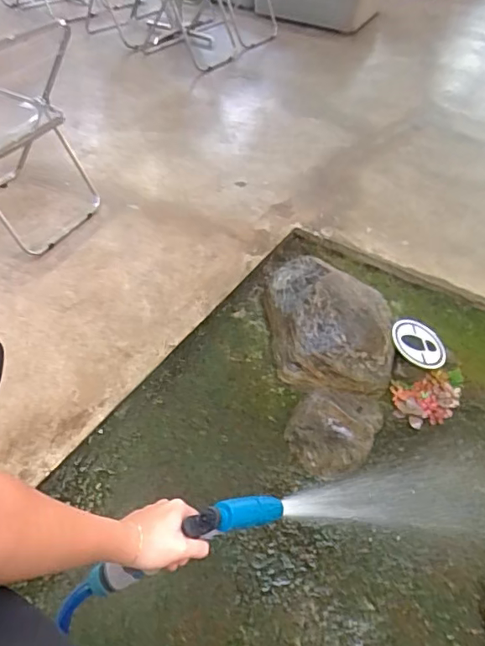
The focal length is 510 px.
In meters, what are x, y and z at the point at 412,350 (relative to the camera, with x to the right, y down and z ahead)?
(0.498, 0.080, 1.506)

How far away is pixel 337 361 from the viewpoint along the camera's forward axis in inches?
57.19

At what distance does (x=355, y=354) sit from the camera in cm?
145.6

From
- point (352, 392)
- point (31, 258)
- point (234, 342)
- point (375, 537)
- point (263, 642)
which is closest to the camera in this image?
point (263, 642)

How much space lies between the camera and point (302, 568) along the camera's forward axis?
116.0 centimetres

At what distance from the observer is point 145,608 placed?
42.94 inches

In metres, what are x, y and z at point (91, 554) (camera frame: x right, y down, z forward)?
(-0.131, 0.202, 0.448)

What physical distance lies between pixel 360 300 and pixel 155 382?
25.60 inches

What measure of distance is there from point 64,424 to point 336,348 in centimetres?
77.7

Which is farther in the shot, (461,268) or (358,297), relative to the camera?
(461,268)

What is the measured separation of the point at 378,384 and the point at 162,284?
795 mm

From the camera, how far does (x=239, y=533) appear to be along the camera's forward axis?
3.959 ft

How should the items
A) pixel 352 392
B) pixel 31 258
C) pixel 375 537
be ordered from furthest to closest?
pixel 31 258, pixel 352 392, pixel 375 537

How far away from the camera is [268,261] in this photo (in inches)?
73.78

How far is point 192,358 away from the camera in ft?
5.219

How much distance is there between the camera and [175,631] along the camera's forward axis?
3.470ft

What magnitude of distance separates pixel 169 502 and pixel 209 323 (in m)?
1.144

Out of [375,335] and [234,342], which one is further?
[234,342]

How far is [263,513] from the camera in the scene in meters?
0.575

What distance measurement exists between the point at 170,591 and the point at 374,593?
1.447 feet

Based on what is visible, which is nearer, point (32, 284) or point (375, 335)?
point (375, 335)

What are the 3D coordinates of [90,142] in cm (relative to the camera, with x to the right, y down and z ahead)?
(-68.4, -81.2, 230.6)

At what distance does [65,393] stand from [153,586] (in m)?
0.592
